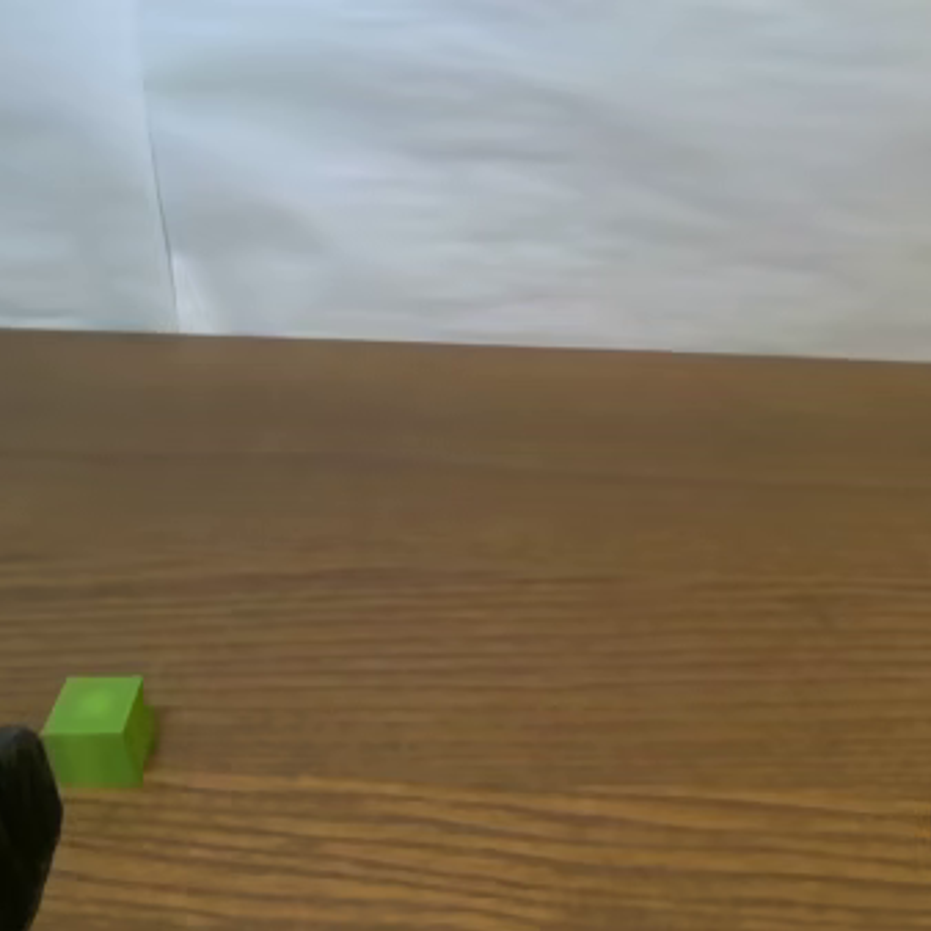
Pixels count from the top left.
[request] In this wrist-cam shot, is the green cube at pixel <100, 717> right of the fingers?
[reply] No
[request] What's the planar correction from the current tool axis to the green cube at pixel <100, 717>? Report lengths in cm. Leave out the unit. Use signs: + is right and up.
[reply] [-13.5, -13.3]
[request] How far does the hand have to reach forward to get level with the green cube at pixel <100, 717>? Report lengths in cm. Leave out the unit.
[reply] 15.7
